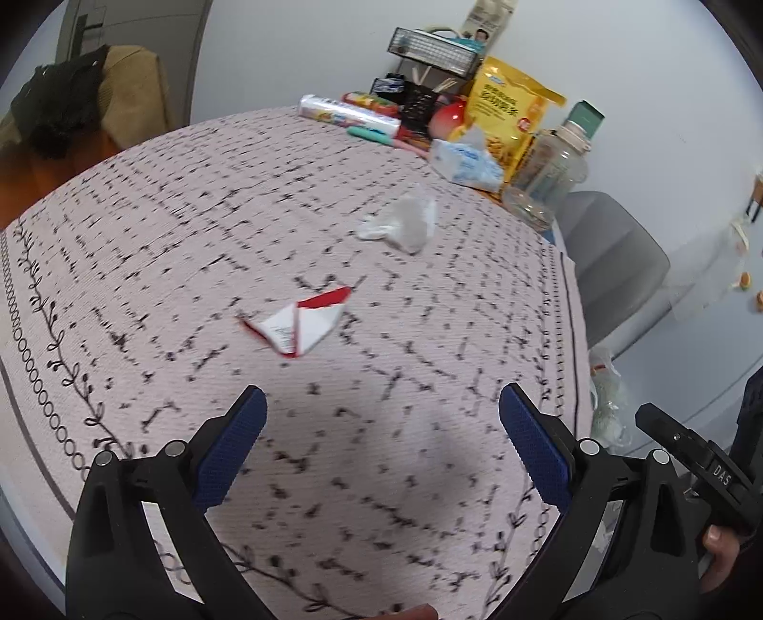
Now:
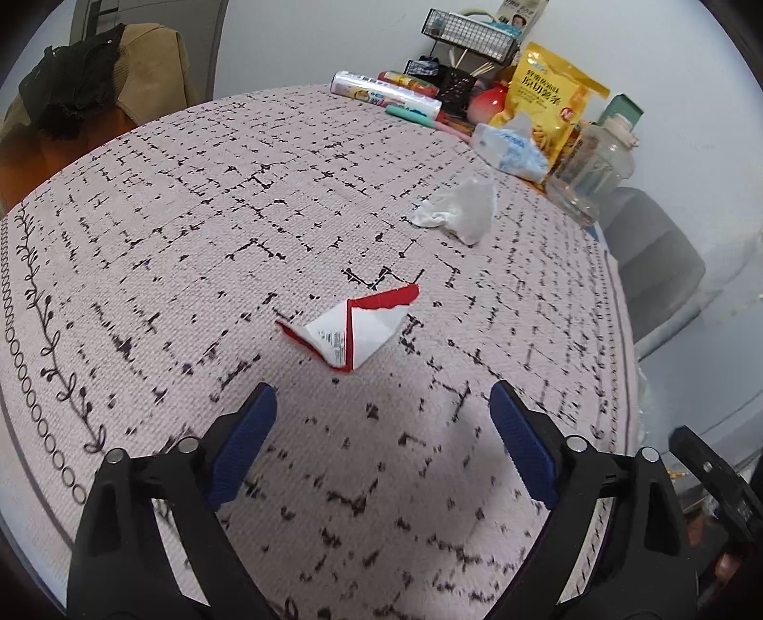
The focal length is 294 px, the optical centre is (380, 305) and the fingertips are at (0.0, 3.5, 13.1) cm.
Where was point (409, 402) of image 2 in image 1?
[346, 382]
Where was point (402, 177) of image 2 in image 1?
[354, 196]
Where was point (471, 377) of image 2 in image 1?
[403, 364]
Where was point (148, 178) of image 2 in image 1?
[134, 201]
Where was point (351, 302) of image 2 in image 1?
[298, 303]
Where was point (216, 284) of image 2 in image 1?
[192, 291]
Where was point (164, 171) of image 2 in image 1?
[148, 195]
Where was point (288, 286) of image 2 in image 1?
[250, 292]
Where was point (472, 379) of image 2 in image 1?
[404, 366]
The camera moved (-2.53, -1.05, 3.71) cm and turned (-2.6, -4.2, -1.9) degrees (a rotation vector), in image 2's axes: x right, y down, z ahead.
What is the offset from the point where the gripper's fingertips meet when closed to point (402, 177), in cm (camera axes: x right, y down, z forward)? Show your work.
In image 1: (354, 196)
Lens distortion: too large to triangulate
Depth ~ 29.0 cm
Right of the camera ~ 2.3 cm
Down from the camera ~ -13.6 cm
From the fingertips = (right, down, depth) - fingertips = (2.3, -13.6, 29.0) - (0.0, 3.5, 13.1) = (2.3, -17.1, 15.9) cm
Is that point where the fingertips would close? no
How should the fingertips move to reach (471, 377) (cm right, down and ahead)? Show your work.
In image 1: (403, 364)
Lens distortion: too large to triangulate
Depth ~ 16.9 cm
Right of the camera ~ 5.5 cm
Down from the camera ~ 4.3 cm
From the fingertips = (right, down, depth) - fingertips = (5.5, 4.3, 16.9) - (0.0, 3.5, 13.1) = (5.5, 0.8, 3.8) cm
Is that point where the fingertips would close? no
